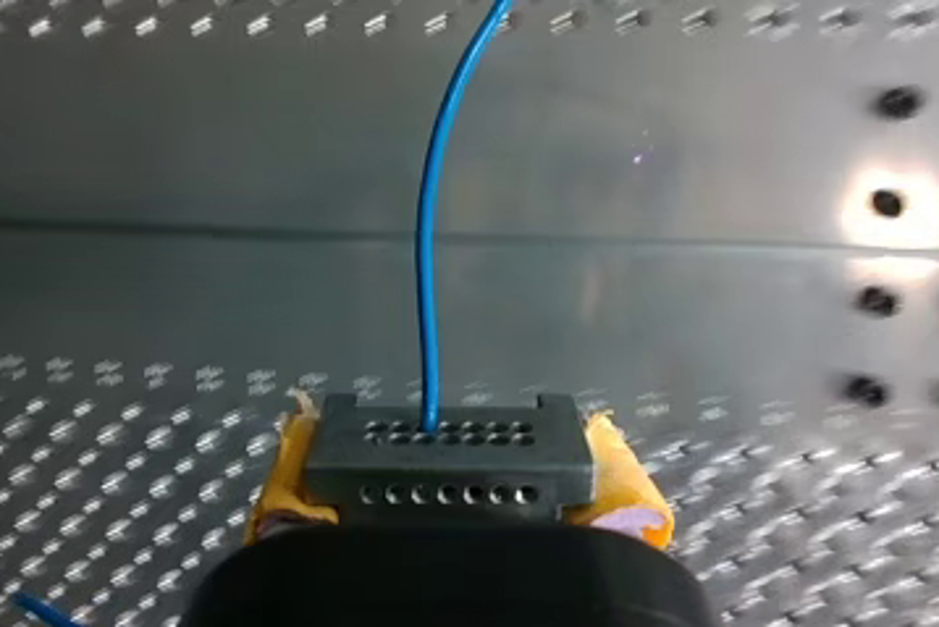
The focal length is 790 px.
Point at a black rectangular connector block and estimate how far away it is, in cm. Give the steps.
Pixel: (499, 468)
Opposite edges: (308, 457), (591, 457)
Span in pixels = 591 - 308 = 283 px
Actual span ≈ 4.0 cm
Distance = focal length * actual span / span in pixels = 790 * 4.0 / 283 = 11.2 cm
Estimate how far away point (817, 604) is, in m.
0.274
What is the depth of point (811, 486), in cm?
26.6
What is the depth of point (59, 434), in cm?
30.8
